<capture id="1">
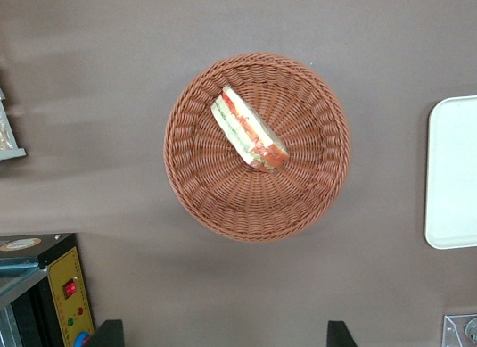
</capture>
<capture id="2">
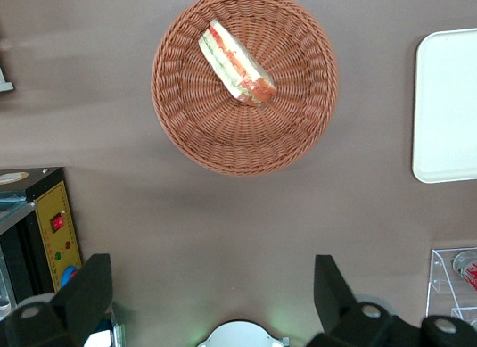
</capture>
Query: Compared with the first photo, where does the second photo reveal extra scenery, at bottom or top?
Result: bottom
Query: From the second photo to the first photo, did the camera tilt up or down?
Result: up
